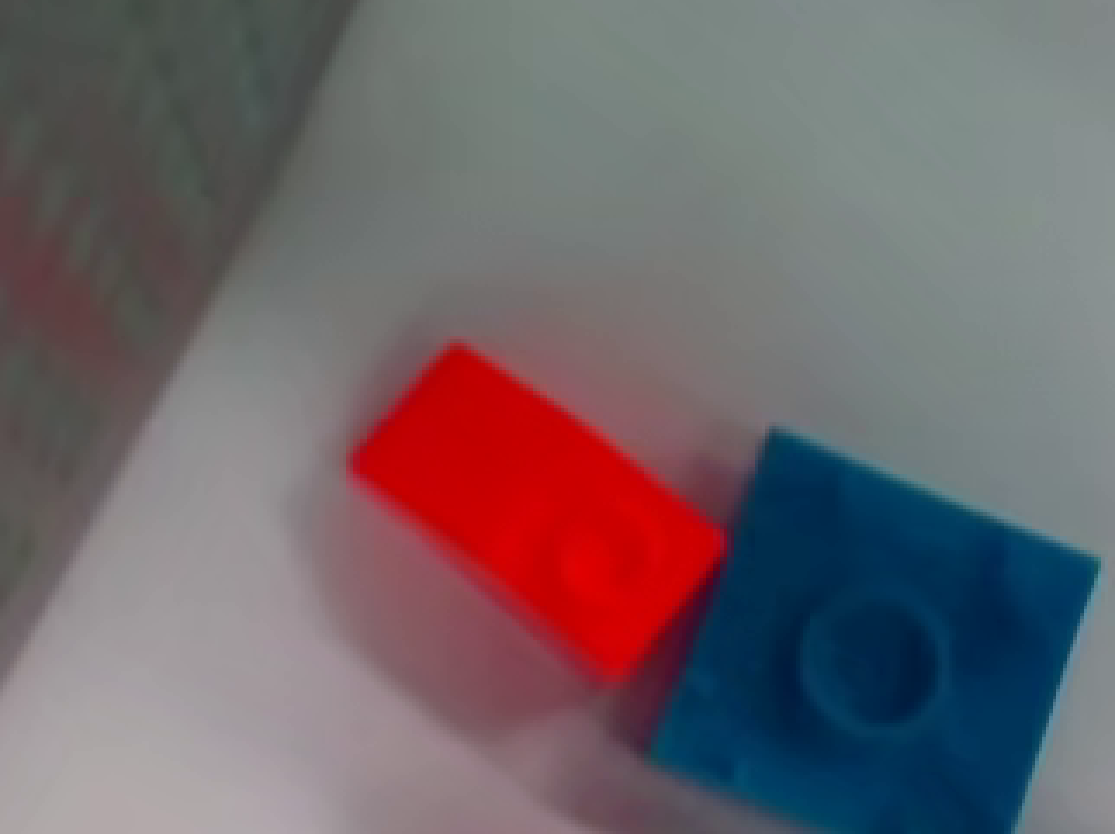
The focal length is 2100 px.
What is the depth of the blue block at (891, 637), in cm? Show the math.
Physical size ≈ 3.1 cm
Edges: (816, 830), (945, 501)
Size in pixels = √((945 − 816)² + (830 − 501)²) = 353 px
Depth = focal length × physical size / size in pixels = 2100 × 3.1 / 353 = 18.4 cm
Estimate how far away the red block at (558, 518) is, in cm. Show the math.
Physical size ≈ 3.2 cm
Edges: (406, 395), (678, 615)
Size in pixels = √((678 − 406)² + (615 − 395)²) = 350 px
Depth = focal length × physical size / size in pixels = 2100 × 3.2 / 350 = 19.2 cm
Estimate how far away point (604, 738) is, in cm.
19.5
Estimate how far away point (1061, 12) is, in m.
0.22
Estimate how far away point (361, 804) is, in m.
0.19
